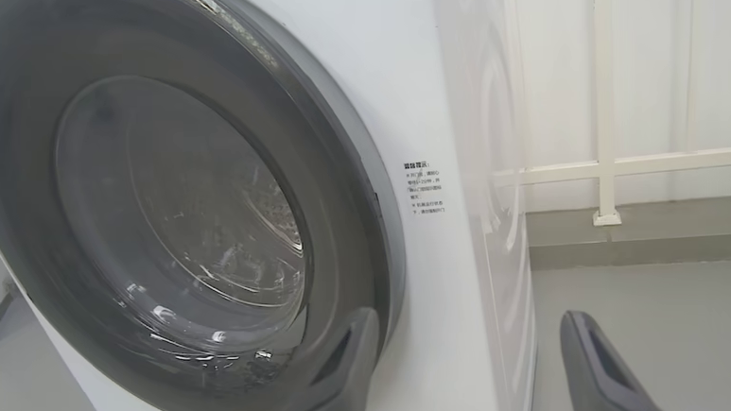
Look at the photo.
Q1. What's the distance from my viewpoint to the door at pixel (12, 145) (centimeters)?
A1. approximately 54.5 cm

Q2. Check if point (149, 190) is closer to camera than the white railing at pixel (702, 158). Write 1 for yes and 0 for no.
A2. 1

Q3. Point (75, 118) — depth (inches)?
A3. approximately 21.2 in

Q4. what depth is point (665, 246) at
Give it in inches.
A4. approximately 41.7 in

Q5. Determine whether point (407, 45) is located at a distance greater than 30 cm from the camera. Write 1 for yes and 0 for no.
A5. 1

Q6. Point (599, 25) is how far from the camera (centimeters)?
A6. approximately 108.3 cm

